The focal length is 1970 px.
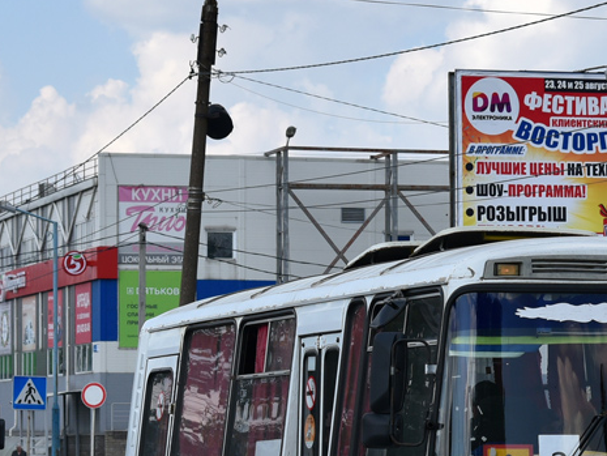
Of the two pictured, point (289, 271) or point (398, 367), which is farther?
point (289, 271)

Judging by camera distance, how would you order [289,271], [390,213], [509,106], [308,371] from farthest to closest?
1. [289,271]
2. [390,213]
3. [509,106]
4. [308,371]

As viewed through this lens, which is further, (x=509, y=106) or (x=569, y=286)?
(x=509, y=106)

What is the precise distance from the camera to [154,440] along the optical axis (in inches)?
558

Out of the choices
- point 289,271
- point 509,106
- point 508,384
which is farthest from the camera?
point 289,271

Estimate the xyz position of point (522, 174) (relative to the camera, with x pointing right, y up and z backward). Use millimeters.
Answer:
(3601, 887, -32300)

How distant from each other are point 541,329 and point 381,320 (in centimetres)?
114

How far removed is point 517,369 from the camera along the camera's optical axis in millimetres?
9727

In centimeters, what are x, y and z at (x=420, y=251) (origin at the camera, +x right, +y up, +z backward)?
(68, -13, -1141)

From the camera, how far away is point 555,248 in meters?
10.0

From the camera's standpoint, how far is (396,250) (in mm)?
12020

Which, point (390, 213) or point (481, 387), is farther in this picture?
point (390, 213)

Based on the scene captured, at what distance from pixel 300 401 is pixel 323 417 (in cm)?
44

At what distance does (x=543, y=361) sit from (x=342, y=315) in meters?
1.81

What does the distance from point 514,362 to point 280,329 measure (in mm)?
2779

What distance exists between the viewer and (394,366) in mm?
10107

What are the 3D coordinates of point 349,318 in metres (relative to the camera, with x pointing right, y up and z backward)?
(0.26, -0.51, -11.18)

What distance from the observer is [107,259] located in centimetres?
8083

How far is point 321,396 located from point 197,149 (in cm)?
1832

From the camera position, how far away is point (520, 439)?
9600 millimetres

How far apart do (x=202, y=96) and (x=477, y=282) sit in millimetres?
19977

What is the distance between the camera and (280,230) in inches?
2379

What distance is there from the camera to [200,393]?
13.4 meters
